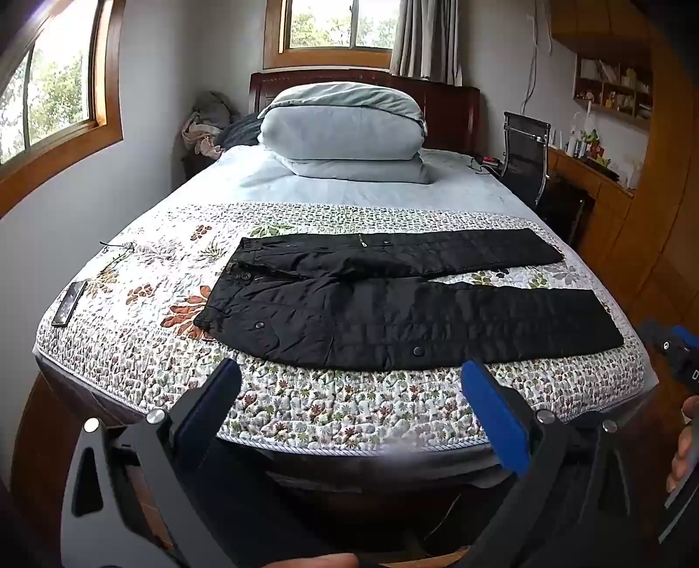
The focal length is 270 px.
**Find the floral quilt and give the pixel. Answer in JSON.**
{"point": [306, 402]}

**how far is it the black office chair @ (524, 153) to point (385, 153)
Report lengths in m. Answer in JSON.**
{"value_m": 0.98}

